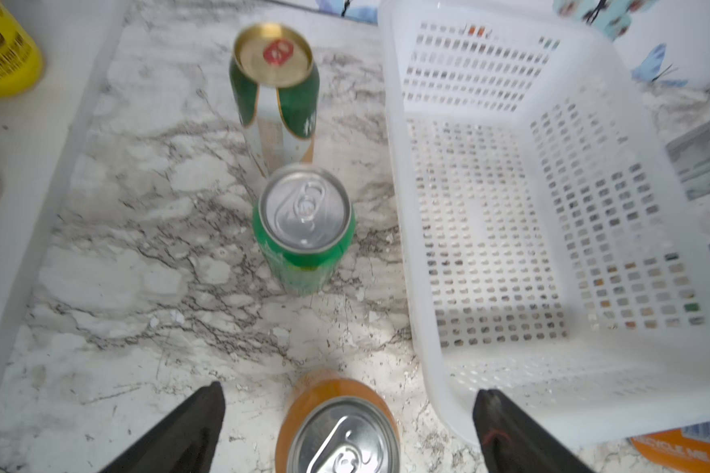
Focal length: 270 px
<question>left or right of the gripper, the gold-topped green-and-white can seen at [272, 69]?</question>
<answer>Left.</answer>
<question>Sighting down the gripper, is the bright green can seen at [302, 214] within 2.1 cm of that line?</question>
<answer>Nope.</answer>
<question>Find the gripper displacement, left-right and up-down in the camera view, that aligns it with the orange can seen at [337, 441]. [cm]</question>
<answer>Left by 0.5 cm, down by 5.3 cm.</answer>
<question>Is the gold-topped green-and-white can seen at [272, 69] beyond where the jaws end up after a 25 cm advance along their pointing direction?</question>
<answer>Nope.</answer>
<question>Depth of the orange can seen at [337, 441] from the viewer, in cm?</question>
<answer>13.5 cm.</answer>
<question>Check the wrist cam and decide if the hand goes up or down to aim at the gold-topped green-and-white can seen at [272, 69].</question>
<answer>Up.</answer>
